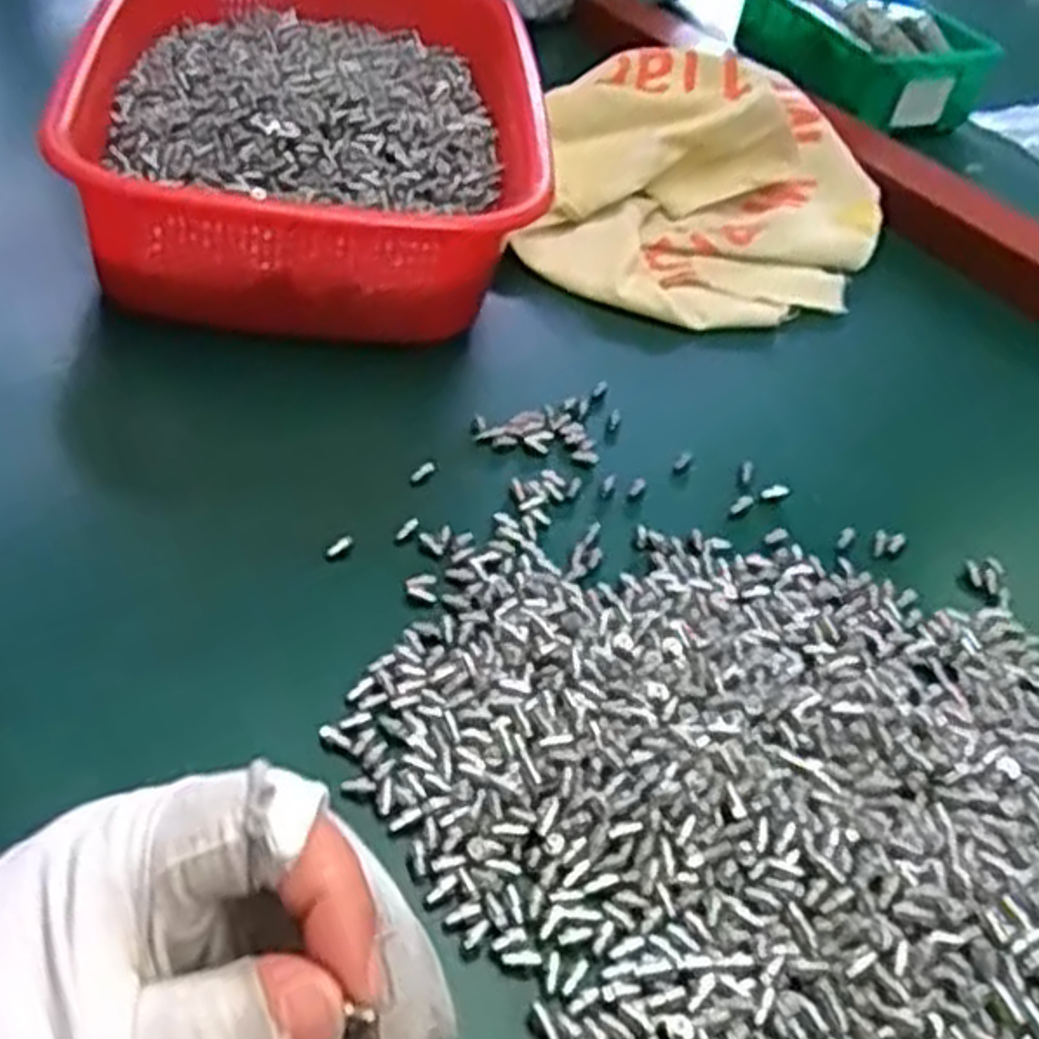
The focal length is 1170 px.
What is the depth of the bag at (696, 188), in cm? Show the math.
Endpoints: (510, 238), (879, 238)
Physical span ≈ 18.6 cm
Span in pixels = 879 - 510 = 369 px
Depth = focal length × physical span / span in pixels = 1170 × 18.6 / 369 = 59.0 cm
